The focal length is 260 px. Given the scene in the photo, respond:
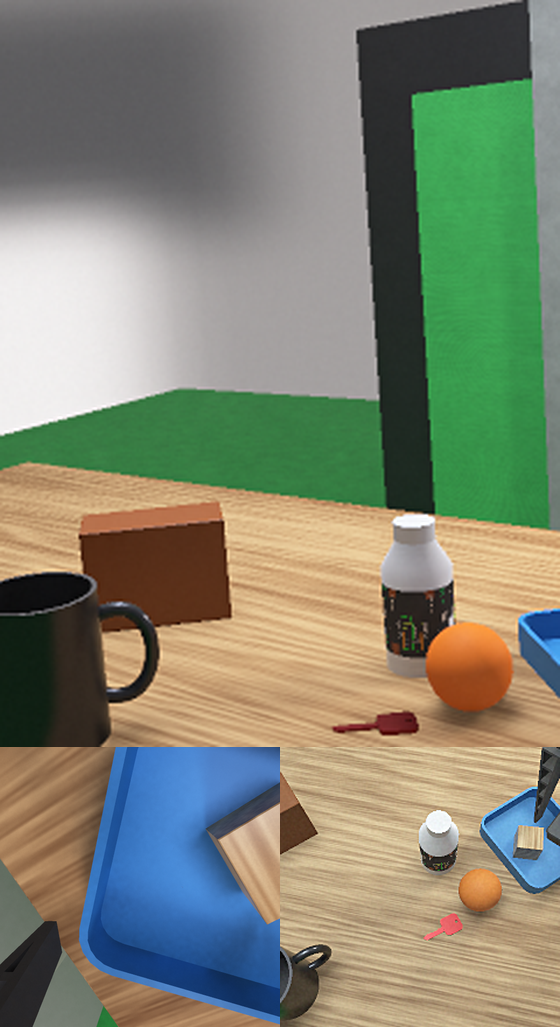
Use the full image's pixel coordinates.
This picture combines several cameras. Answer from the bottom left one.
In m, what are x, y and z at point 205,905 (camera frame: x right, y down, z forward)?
(0.031, 0.009, 0.125)

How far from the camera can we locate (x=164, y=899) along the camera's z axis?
126mm

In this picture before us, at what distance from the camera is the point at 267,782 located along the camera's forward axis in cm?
10.6

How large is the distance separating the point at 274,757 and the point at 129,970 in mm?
106

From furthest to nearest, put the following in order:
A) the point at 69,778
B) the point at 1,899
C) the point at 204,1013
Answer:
the point at 1,899 > the point at 204,1013 > the point at 69,778

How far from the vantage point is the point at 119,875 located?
125 mm

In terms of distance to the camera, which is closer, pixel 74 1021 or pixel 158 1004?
pixel 158 1004

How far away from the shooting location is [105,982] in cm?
14.9

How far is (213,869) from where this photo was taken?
119mm

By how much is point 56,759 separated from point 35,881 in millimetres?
59

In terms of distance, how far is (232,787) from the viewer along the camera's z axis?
0.353 feet

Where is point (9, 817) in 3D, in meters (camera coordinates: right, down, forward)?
(-0.062, -0.033, 0.126)

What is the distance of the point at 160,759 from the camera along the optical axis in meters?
0.11

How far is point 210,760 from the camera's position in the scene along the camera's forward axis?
10.6 cm

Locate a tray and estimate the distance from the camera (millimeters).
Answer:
(185, 886), 123 millimeters

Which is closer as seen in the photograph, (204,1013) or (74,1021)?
(204,1013)

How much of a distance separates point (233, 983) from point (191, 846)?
2.76 inches

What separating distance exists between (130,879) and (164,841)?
2.4 cm
